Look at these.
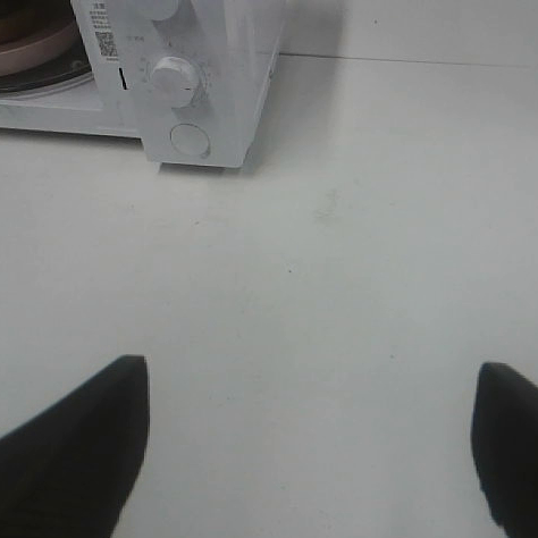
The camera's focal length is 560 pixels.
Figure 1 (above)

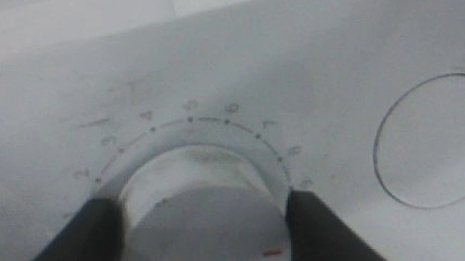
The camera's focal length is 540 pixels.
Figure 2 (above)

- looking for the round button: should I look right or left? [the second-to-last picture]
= left
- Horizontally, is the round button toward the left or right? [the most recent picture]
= right
